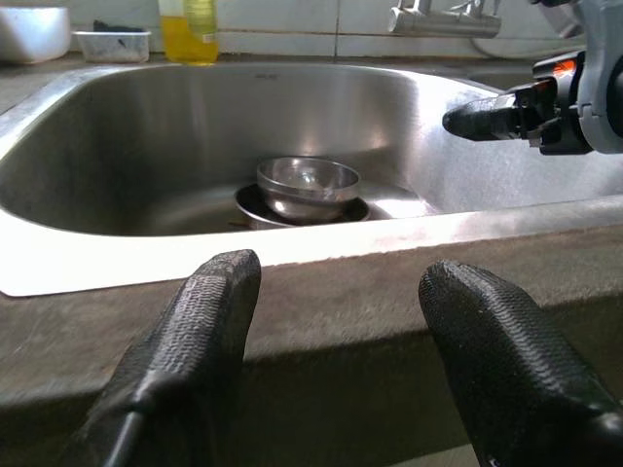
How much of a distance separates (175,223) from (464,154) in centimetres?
37.4

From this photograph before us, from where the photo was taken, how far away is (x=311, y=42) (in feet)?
1.929

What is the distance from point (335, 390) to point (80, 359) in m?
0.066

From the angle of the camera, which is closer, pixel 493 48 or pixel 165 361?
pixel 165 361

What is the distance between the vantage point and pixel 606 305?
12.7cm

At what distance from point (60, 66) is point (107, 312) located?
44.6 centimetres

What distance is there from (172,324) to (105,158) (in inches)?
15.14

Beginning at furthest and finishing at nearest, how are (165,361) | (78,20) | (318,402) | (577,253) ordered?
(78,20)
(577,253)
(318,402)
(165,361)

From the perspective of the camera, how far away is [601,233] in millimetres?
160

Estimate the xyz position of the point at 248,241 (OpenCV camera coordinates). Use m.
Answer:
(-0.024, 0.003, 0.144)

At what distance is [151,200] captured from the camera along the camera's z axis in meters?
0.491

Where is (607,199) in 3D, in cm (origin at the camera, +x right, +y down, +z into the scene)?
(14.1, -1.6, 18.8)

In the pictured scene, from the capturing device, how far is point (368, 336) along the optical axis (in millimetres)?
106

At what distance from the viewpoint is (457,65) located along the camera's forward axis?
1.984 feet

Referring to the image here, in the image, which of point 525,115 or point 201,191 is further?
point 201,191

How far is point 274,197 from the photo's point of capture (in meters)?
0.519

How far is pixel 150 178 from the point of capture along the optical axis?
1.597 feet

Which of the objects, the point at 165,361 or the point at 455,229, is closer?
the point at 165,361

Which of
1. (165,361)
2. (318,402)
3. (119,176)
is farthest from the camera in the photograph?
(119,176)

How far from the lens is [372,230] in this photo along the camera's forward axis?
154 mm

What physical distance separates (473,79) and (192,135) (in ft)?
1.320

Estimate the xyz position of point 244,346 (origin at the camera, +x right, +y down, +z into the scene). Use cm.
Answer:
(-1.7, 2.7, 9.5)
